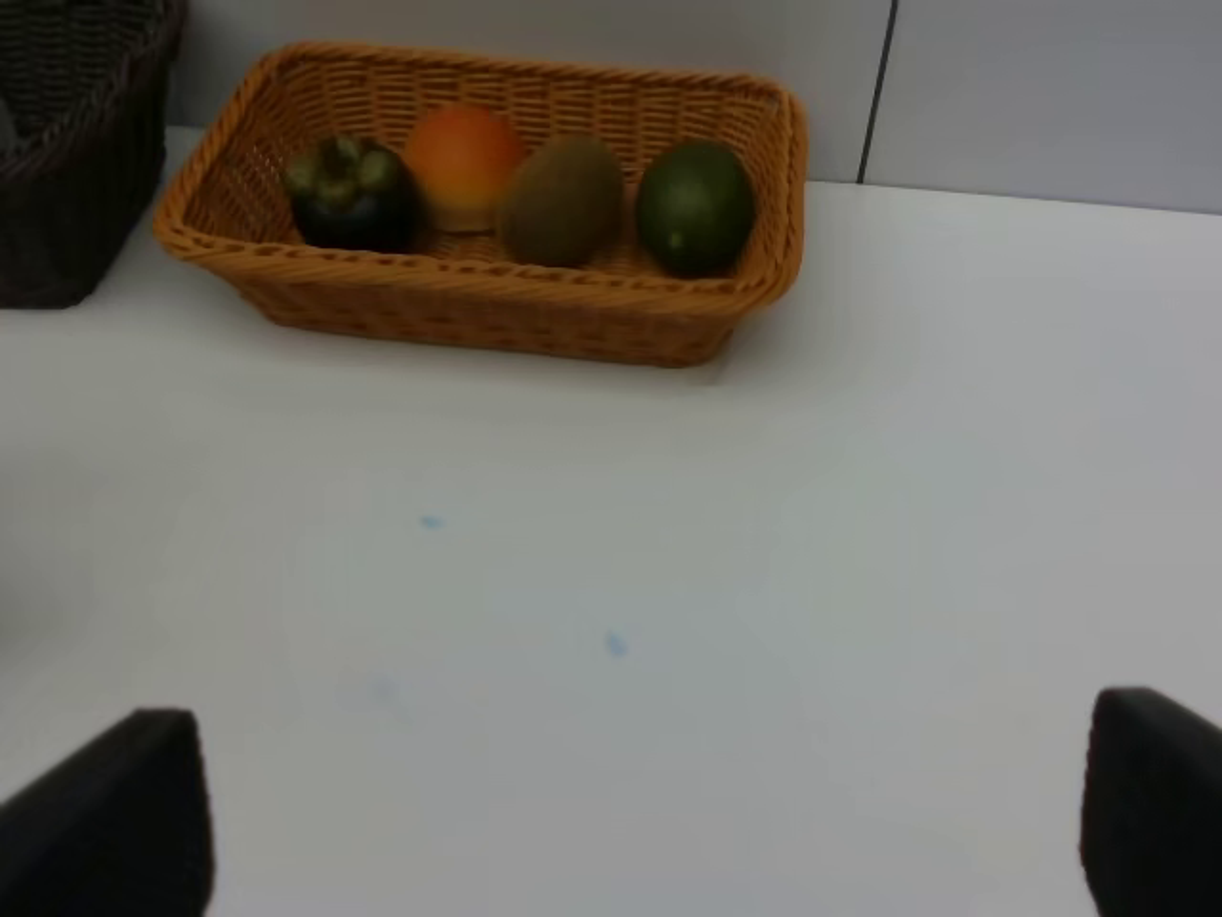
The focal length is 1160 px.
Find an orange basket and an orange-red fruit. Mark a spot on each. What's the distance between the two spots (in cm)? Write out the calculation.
Orange basket: at (461, 295), depth ≈ 52.1 cm
Orange-red fruit: at (464, 153), depth ≈ 60.5 cm
Difference in the image plane ≈ 8.5 cm
Depth difference = 60.5 − 52.1 = 8.4 cm
Straight-line distance = √(difference in the image plane² + depth difference²) = √(8.5² + 8.4²) = 12.0 cm
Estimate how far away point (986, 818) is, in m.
0.418
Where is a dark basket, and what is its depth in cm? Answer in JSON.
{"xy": [83, 62], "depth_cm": 68.2}
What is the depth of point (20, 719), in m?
0.434
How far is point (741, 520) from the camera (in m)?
0.510
